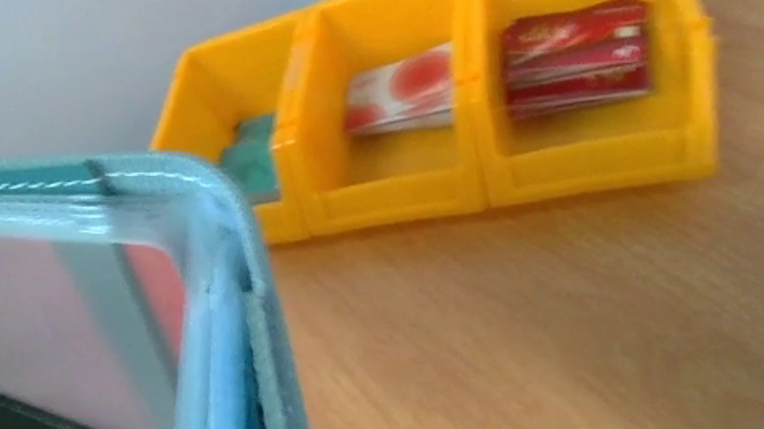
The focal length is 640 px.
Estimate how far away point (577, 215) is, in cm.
38.3
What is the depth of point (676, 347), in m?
0.32
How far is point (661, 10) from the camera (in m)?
0.38
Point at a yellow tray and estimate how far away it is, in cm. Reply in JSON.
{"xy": [661, 133], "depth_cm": 33.4}
